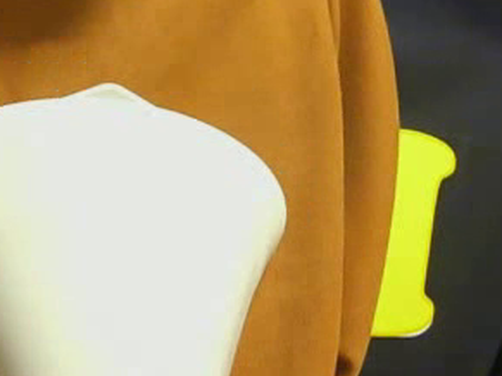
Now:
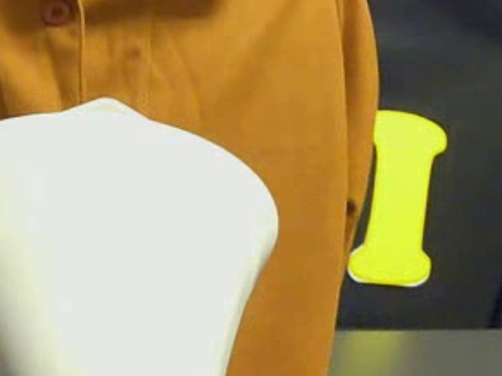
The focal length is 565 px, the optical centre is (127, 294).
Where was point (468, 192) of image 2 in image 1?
[478, 219]
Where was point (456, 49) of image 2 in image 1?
[463, 49]
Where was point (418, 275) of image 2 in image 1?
[419, 323]
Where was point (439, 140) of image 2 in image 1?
[446, 161]
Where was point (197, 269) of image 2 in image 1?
moved
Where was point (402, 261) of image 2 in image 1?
[402, 309]
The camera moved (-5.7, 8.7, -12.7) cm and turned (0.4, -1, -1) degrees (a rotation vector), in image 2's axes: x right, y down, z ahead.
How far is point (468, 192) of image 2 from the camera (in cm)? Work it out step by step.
In image 1: (478, 219)
Lens distortion: too large to triangulate
Depth ≈ 80.8 cm
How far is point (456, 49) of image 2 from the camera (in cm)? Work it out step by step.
In image 1: (463, 49)
Lens distortion: too large to triangulate
Depth ≈ 72.0 cm
